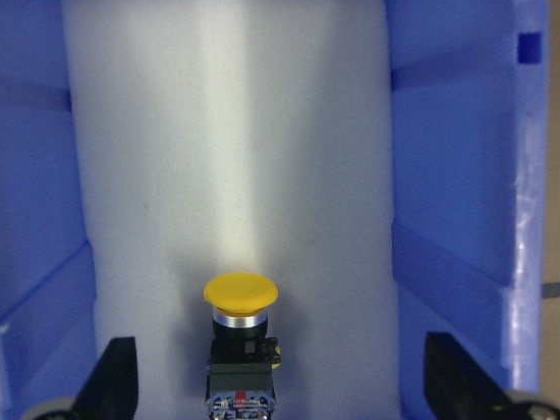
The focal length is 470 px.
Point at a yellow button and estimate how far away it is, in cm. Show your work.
Position in the image: (242, 295)
Edge pixels: (204, 294), (277, 294)
Size in pixels = 277 − 204 = 73 px
Actual size ≈ 3.8 cm
Distance = focal length × actual size / size in pixels = 470 × 3.8 / 73 = 24.5 cm
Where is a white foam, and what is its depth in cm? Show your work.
Position in the image: (231, 99)
Edge pixels: (85, 209), (391, 195)
Size in pixels = √((391 − 85)² + (209 − 195)²) = 306 px
Actual size ≈ 17.1 cm
Distance = focal length × actual size / size in pixels = 470 × 17.1 / 306 = 26.3 cm
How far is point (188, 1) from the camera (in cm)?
25.3
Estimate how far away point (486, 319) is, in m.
0.18
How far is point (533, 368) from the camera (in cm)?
16.9
